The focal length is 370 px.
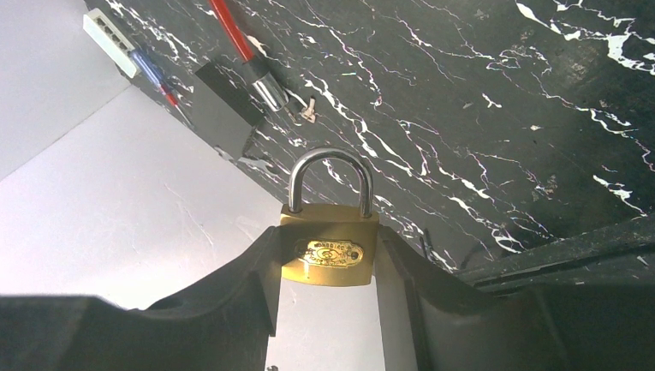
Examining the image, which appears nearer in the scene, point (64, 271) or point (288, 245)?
point (288, 245)

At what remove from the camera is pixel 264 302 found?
0.307 ft

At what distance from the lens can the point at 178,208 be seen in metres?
0.742

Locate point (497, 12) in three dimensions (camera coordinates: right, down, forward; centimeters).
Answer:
(9.9, -10.0, 21.2)

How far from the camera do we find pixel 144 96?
0.813m

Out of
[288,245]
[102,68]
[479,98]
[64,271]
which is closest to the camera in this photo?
[288,245]

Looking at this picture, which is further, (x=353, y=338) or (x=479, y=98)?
(x=353, y=338)

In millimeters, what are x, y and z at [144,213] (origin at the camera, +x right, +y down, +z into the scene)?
(-356, 55, 727)

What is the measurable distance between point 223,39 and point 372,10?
220 millimetres

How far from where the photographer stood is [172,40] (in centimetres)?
50.4

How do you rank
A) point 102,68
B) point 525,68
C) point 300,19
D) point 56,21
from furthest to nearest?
point 102,68
point 56,21
point 300,19
point 525,68

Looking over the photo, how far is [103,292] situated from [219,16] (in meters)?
0.552

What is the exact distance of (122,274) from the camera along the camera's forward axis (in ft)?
2.244

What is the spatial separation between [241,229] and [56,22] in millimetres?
456

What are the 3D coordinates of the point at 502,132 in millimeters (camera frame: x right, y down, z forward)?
(131, -40, 274)

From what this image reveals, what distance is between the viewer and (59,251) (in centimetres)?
67.9

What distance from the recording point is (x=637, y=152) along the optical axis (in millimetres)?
220

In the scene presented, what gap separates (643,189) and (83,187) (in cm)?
83.8

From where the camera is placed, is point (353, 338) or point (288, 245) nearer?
point (288, 245)

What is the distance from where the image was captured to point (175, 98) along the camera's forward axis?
2.134ft

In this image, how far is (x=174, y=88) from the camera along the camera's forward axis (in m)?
0.633

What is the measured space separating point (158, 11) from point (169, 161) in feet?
1.194

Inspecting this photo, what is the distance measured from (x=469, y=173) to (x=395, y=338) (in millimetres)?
265
